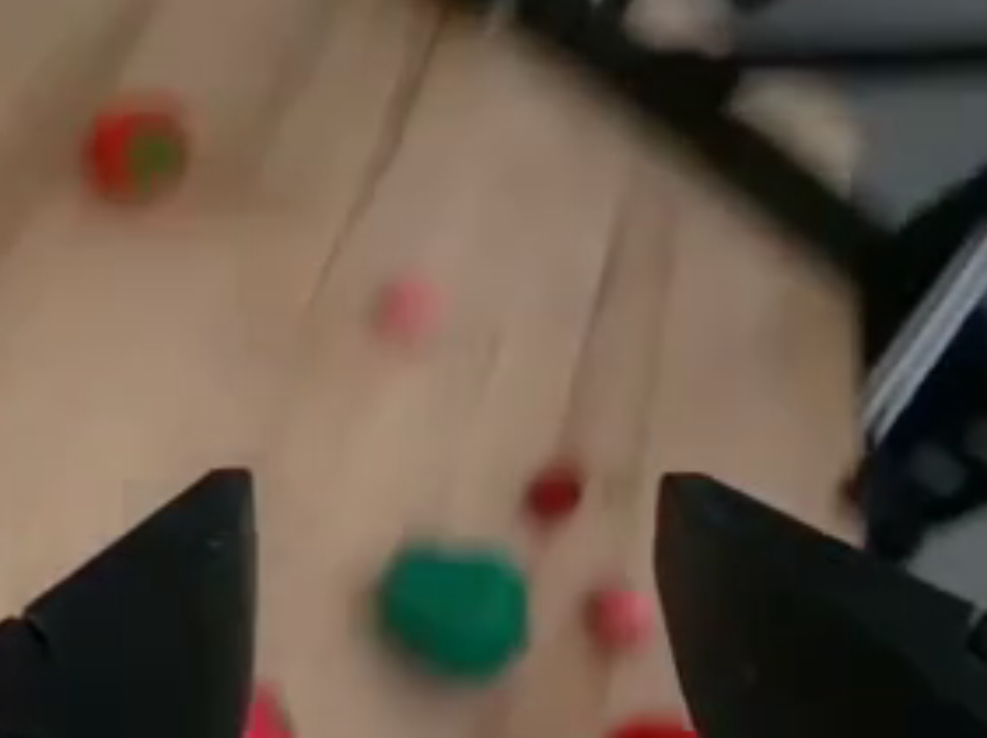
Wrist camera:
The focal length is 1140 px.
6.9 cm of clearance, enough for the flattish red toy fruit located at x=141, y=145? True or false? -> true
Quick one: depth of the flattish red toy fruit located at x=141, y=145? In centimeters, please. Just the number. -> 45
